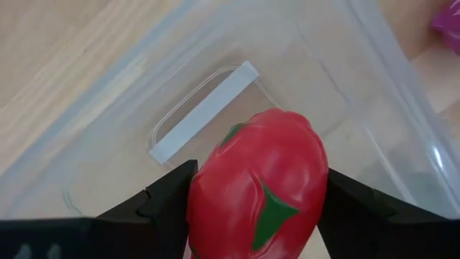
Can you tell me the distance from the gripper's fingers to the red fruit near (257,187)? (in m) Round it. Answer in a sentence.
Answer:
The gap between the jaw tips and the red fruit near (257,187) is about 0.04 m.
